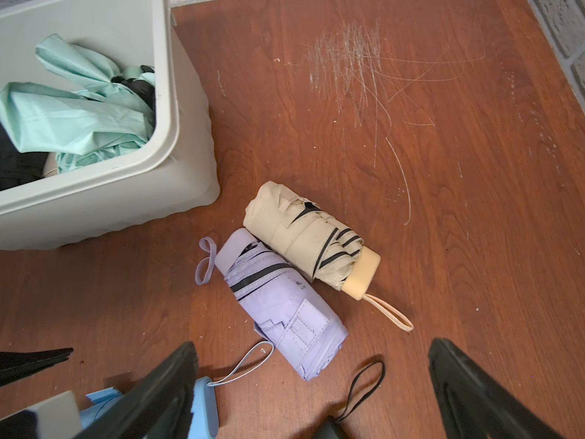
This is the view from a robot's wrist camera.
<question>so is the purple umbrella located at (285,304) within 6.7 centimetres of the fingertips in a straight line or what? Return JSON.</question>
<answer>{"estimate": false}</answer>
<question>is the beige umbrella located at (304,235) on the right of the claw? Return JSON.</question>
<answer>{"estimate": false}</answer>
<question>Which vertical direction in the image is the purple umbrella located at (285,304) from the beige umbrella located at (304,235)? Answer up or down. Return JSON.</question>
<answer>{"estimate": "down"}</answer>
